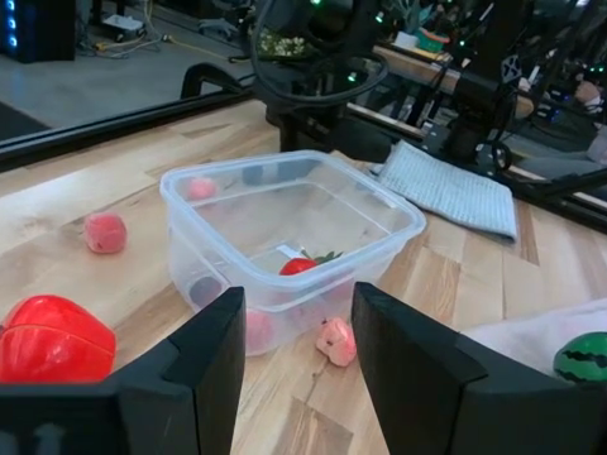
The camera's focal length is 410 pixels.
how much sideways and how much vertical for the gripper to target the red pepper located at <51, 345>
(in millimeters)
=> Left: 104 millimetres / down: 56 millimetres
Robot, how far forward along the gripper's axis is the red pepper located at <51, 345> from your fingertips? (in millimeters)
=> 58 millimetres
